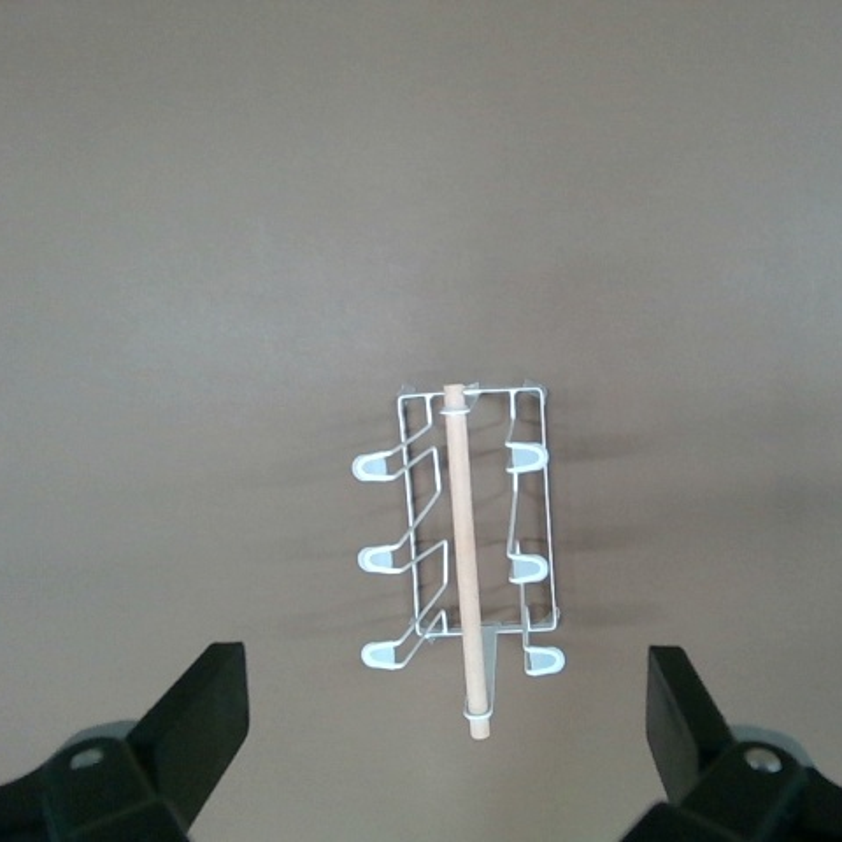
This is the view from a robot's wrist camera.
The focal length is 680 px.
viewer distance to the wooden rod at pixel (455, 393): 17.8 inches
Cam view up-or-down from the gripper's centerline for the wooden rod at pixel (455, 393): up
